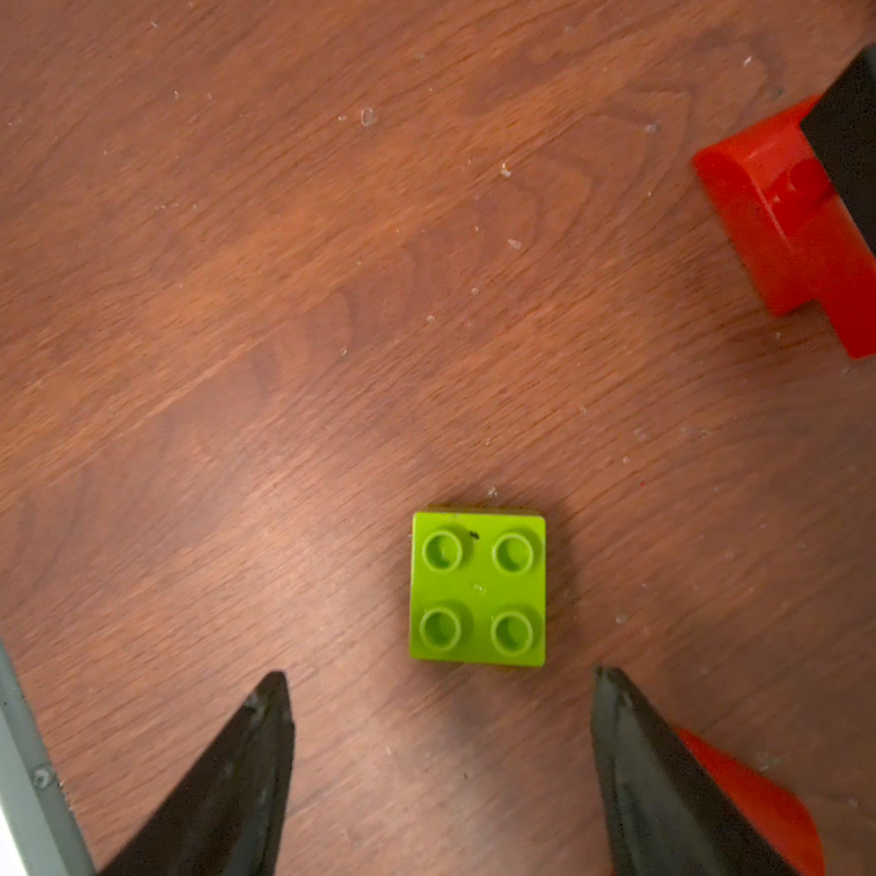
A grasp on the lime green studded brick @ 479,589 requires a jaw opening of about three centimetres.
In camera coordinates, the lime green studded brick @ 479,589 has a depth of twelve centimetres.
